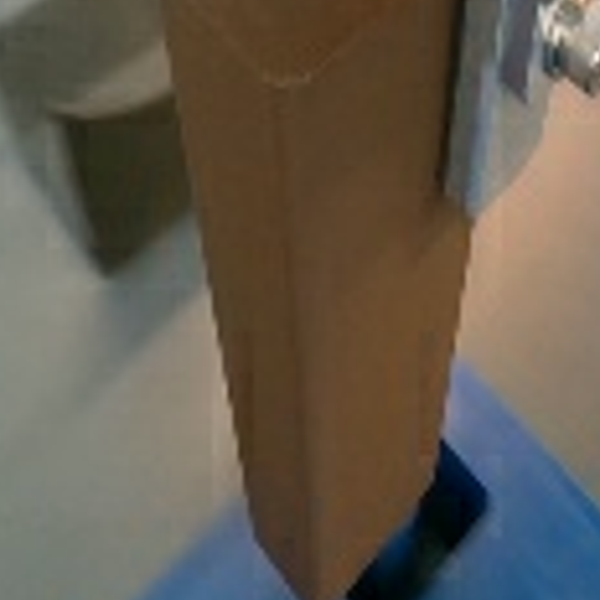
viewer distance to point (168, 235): 14.6 in
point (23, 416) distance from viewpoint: 13.0 in
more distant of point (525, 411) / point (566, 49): Point (525, 411)
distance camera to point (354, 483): 7.3 in
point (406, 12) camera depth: 4.5 in
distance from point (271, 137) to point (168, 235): 10.3 in
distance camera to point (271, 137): 4.5 in
